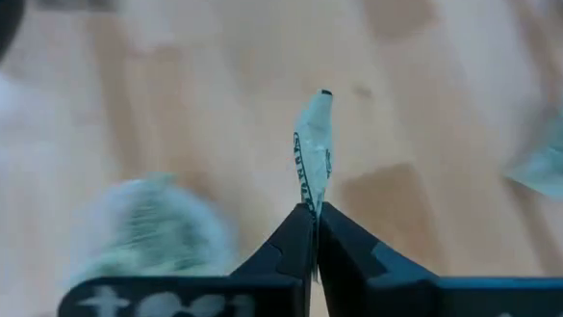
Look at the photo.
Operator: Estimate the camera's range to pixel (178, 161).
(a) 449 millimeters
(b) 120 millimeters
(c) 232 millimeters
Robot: c
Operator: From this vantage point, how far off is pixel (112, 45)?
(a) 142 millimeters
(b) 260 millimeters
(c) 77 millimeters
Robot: b
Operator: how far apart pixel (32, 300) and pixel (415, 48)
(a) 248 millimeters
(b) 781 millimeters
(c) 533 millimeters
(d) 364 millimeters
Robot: d
